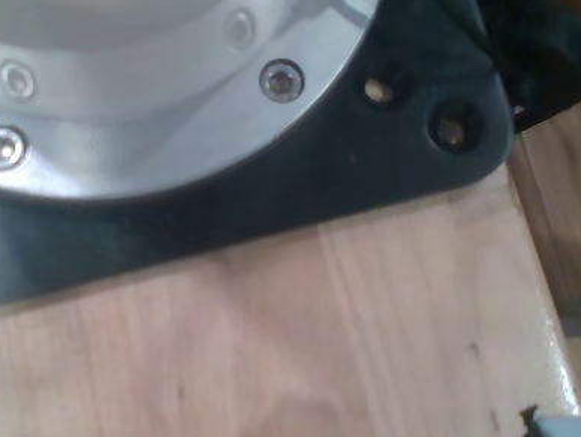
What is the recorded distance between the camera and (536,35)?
0.189 metres

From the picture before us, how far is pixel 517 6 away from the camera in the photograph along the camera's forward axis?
0.634 feet

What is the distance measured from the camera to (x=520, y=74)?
19.1 cm

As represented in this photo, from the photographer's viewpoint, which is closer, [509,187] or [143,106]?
[143,106]

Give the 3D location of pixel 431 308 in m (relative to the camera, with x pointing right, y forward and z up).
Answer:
(0.029, 0.187, -0.018)

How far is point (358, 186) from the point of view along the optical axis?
18.4 centimetres

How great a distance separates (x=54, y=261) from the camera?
0.583ft

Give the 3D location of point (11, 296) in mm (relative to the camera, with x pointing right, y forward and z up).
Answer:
(-54, 176, -15)

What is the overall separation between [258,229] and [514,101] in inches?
2.35

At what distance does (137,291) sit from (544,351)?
3.25 inches

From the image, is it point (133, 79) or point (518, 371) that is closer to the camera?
point (133, 79)

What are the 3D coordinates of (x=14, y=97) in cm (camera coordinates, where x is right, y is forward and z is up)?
(-5.0, 16.5, 2.2)

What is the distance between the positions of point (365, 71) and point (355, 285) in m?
0.044

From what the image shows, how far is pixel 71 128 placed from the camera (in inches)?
6.72

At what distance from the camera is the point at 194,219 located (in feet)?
0.593

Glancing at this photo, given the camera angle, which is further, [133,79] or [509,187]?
[509,187]

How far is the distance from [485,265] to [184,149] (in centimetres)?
6.6

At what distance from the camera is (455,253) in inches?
7.46

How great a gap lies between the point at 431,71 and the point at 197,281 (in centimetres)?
6.4

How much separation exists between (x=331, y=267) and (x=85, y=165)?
5.3 cm

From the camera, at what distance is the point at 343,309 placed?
0.610 feet
